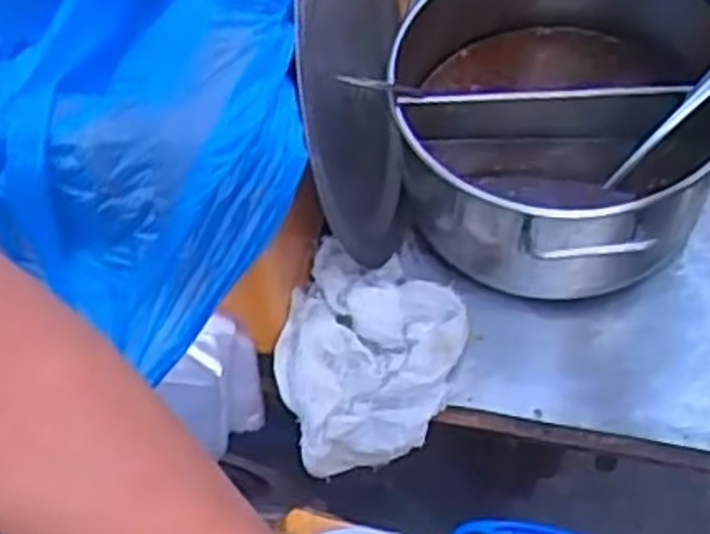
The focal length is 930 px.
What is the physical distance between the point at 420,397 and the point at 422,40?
1.268ft

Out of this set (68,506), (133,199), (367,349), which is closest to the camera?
(68,506)

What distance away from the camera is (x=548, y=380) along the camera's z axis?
858mm

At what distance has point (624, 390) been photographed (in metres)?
0.842

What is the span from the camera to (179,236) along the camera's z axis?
604 millimetres

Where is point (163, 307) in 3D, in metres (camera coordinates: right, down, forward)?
(-0.127, 0.027, 0.619)

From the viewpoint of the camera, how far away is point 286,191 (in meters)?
0.641

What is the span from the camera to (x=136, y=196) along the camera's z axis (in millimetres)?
597

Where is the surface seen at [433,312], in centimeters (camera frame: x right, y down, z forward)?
(7.1, 4.2, 83.6)

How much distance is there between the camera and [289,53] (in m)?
0.641

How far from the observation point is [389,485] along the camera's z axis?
103.1 centimetres

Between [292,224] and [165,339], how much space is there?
236 mm

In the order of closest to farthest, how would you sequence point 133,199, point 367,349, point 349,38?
1. point 133,199
2. point 367,349
3. point 349,38

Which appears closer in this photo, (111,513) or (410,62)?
(111,513)

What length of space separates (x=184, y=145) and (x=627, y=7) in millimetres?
526

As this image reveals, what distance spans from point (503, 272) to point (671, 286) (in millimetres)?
165

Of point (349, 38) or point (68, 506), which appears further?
point (349, 38)

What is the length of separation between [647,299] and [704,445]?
0.154m

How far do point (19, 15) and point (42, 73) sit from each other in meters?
0.345

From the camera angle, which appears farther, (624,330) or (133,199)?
(624,330)

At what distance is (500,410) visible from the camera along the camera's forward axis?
0.822m

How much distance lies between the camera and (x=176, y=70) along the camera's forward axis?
591 mm

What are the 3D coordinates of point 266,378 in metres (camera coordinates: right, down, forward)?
(-0.083, 0.105, 0.862)
